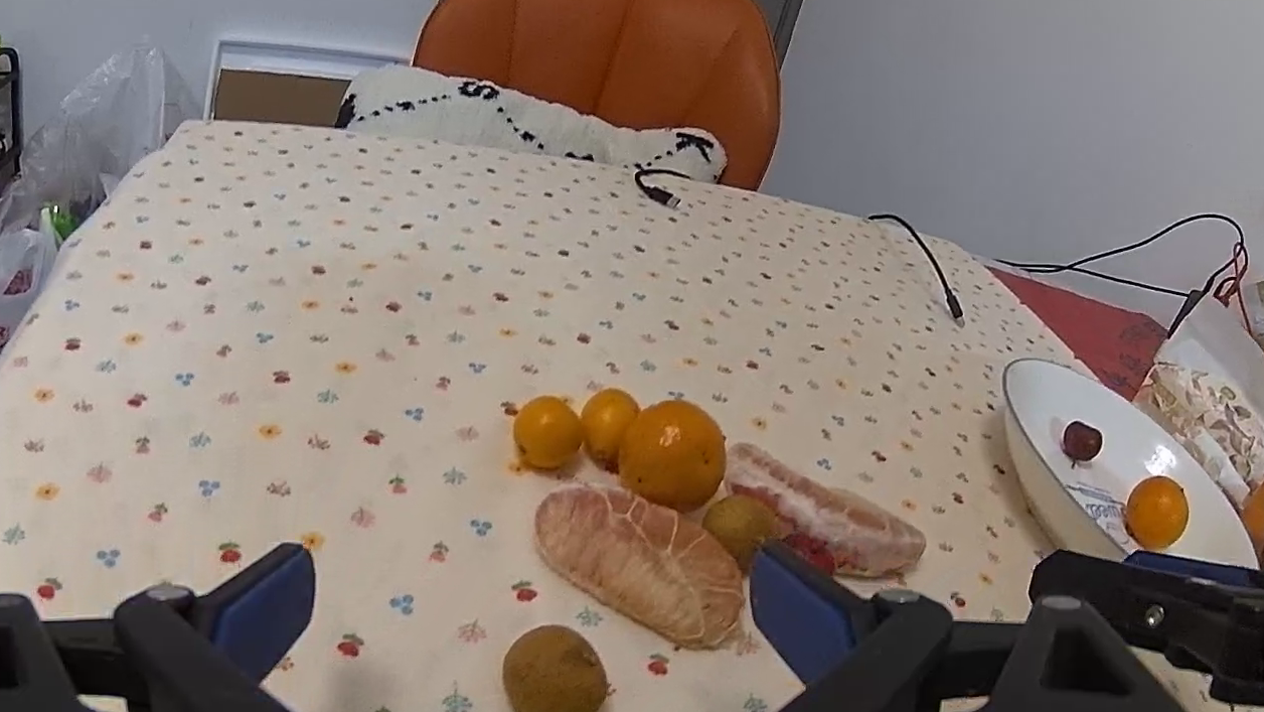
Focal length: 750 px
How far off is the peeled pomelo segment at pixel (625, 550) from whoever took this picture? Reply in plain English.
Estimated at 22.9 cm.
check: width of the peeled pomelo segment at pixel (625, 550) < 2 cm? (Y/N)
N
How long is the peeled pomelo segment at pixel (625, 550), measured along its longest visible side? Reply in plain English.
That's around 7.3 cm.
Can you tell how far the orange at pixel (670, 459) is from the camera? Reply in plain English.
Close to 24.9 cm.
